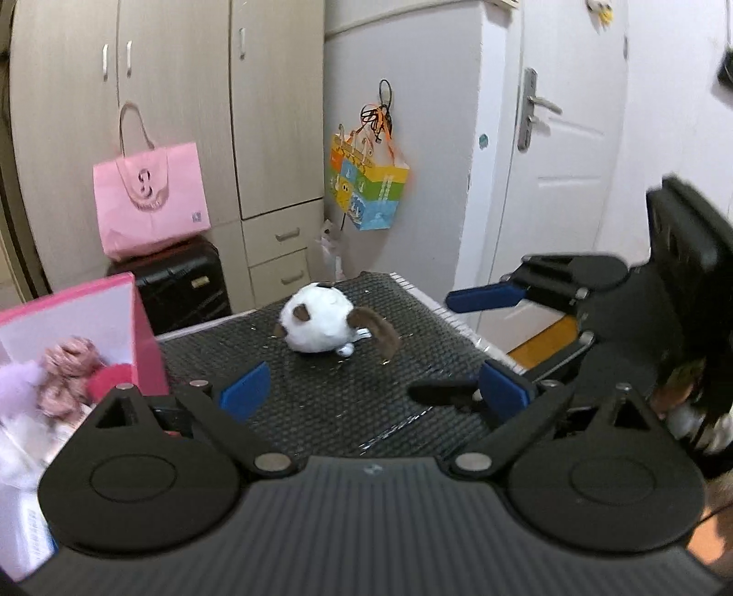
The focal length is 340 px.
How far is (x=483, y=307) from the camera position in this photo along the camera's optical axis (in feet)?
0.742

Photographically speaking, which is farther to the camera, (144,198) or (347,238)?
(347,238)

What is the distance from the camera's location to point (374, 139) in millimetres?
901

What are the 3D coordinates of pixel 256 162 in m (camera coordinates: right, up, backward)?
(-0.375, 0.397, -1.038)

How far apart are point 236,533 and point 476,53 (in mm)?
815

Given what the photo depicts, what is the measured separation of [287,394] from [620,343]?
28.2 cm

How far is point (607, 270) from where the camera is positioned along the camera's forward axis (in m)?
0.179

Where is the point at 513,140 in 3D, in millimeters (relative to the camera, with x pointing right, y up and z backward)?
(357, 358, -750)

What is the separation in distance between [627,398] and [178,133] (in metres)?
1.079

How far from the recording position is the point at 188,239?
2.854ft

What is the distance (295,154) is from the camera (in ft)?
3.683

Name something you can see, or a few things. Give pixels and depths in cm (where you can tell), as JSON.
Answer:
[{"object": "pink box", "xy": [147, 339]}, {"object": "white door", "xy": [559, 138], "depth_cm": 85.2}, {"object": "round white plush toy", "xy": [316, 323], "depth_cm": 32.3}, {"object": "black suitcase", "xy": [183, 284], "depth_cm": 80.5}, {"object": "colourful bag", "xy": [371, 184], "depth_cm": 85.7}, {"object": "pink tote bag", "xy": [151, 197], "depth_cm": 74.6}]

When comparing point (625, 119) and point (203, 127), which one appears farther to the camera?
point (625, 119)

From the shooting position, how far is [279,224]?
47.48 inches

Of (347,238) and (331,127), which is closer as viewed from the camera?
(331,127)

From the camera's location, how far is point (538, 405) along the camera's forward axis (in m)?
0.083

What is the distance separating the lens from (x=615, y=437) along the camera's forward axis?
58mm

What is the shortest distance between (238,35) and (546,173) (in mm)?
1023
